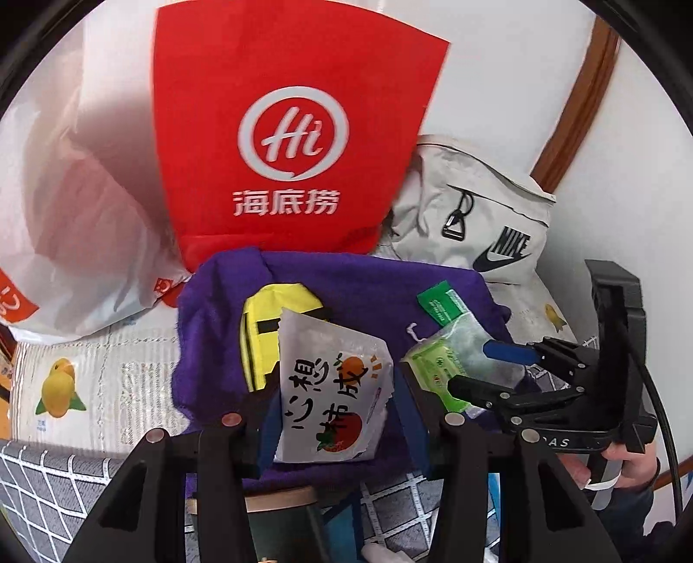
### Depth of the spot at (209, 441) from the viewer? Tell me briefly.
Around 6.4 centimeters.

### Could you estimate how far the spot at (481, 237) is from the camera? Tell me briefly.
Maybe 30.6 centimeters.

### Which is further into the scene, the spot at (262, 349) or the spot at (502, 142)? Answer in a sentence.
The spot at (502, 142) lies farther out.

### Which of the spot at (428, 102) and the spot at (481, 133) is the camera farther from? Answer in a sentence.
The more distant is the spot at (481, 133).

### If I'm looking through this camera, how far away is the spot at (206, 440)? Answer in a sentence.
That's 6.5 centimeters.

### Not the pixel distance, the real one: how far is the spot at (209, 441) from the spot at (481, 237)? Tell me briefly.
About 34.9 centimeters apart.

